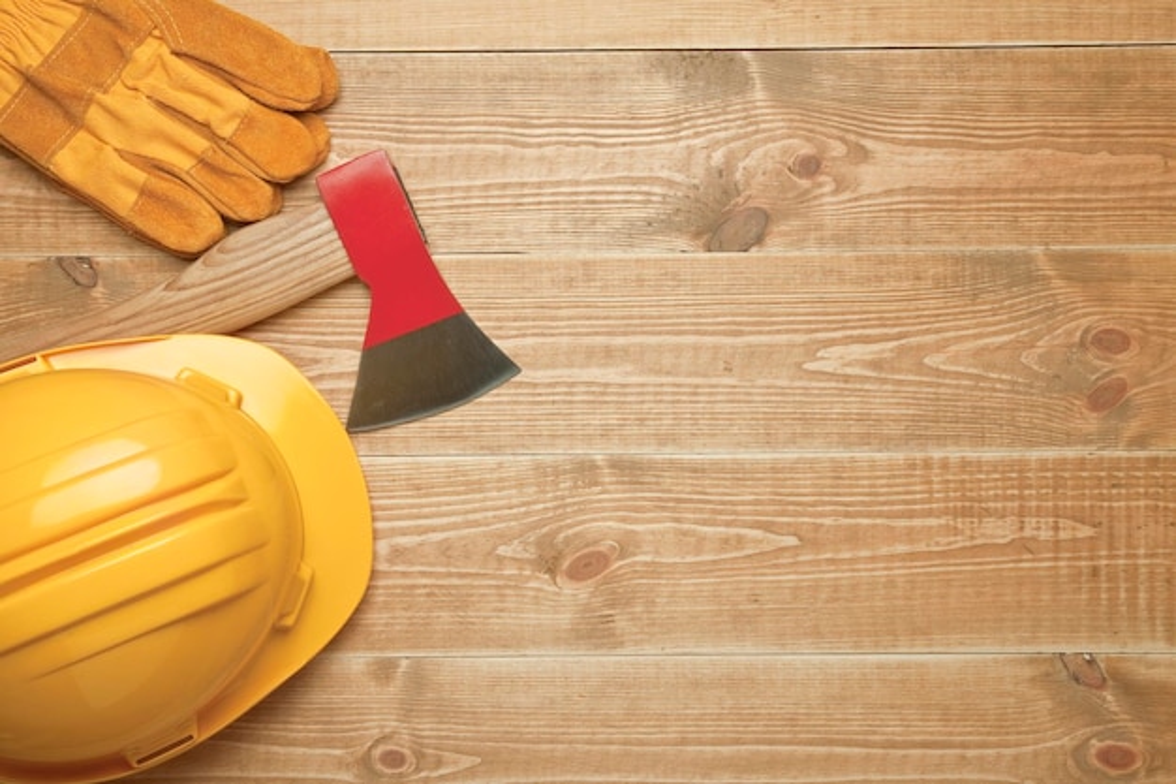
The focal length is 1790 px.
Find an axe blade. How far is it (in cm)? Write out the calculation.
Location: (404, 305)
Endpoints: (355, 158), (438, 410)
Span in pixels = sqrt((438 - 355)^2 + (410 - 158)^2) = 265 px
Real span: about 14.5 cm
Depth = focal length * real span / span in pixels = 1790 * 14.5 / 265 = 97.9 cm
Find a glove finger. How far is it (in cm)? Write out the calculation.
Location: (230, 115)
Endpoints: (132, 61), (318, 164)
Span in pixels = sqrt((318 - 132)^2 + (164 - 61)^2) = 213 px
Real span: about 11.5 cm
Depth = focal length * real span / span in pixels = 1790 * 11.5 / 213 = 96.6 cm
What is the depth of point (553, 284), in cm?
100.1
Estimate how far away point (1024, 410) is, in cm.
100.3
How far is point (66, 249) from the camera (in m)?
0.998
